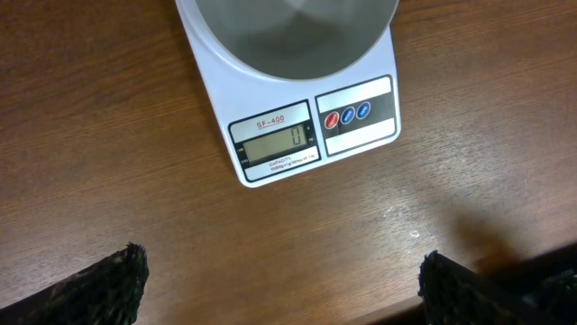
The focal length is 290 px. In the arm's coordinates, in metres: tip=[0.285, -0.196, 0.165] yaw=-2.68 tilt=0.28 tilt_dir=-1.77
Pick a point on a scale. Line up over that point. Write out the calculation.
Scale: at (295, 55)
Where the gripper would land: (255, 159)
Offset right in the image ~ 0.028 m
Offset up in the image ~ 0.080 m
Image right, in the arm's axes = (cos(yaw), sin(yaw)) = (cos(-2.68), sin(-2.68)) = (-0.895, -0.445)
Image up, in the arm's axes = (-sin(yaw), cos(yaw)) = (0.445, -0.895)
Move = offset right * image right + offset up * image up = 0.028 * (-0.895, -0.445) + 0.080 * (0.445, -0.895) = (0.011, -0.084) m
Goal = tip + move = (0.285, -0.196) + (0.011, -0.084) = (0.296, -0.280) m
Length of the move = sqrt(0.011**2 + (-0.084)**2) = 0.085 m
Lined up before moving (within 0.02 m)? 0.085 >= 0.02, so no
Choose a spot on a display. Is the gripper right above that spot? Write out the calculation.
Display: at (283, 141)
Where the gripper would land: (255, 159)
Offset right in the image ~ 0.024 m
Offset up in the image ~ 0.015 m
Image right, in the arm's axes = (cos(yaw), sin(yaw)) = (cos(-2.68), sin(-2.68)) = (-0.895, -0.445)
Image up, in the arm's axes = (-sin(yaw), cos(yaw)) = (0.445, -0.895)
Move = offset right * image right + offset up * image up = 0.024 * (-0.895, -0.445) + 0.015 * (0.445, -0.895) = (-0.015, -0.024) m
Goal = tip + move = (0.285, -0.196) + (-0.015, -0.024) = (0.270, -0.220) m
Length of the move = sqrt((-0.015)**2 + (-0.024)**2) = 0.028 m
Lined up (within 0.02 m)? 0.028 >= 0.02, so no
